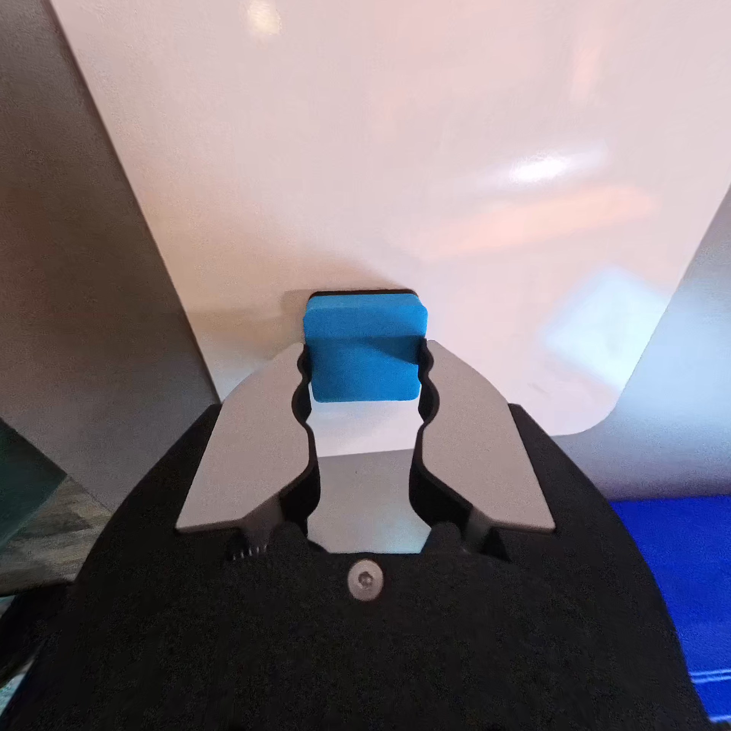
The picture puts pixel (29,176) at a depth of one hundred eight millimetres.
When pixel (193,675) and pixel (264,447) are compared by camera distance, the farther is pixel (264,447).
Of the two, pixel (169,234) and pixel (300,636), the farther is pixel (169,234).
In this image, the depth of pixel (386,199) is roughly one hundred nineteen millimetres.
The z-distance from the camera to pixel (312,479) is seventy-three millimetres.
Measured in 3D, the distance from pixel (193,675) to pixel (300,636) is fourteen millimetres.
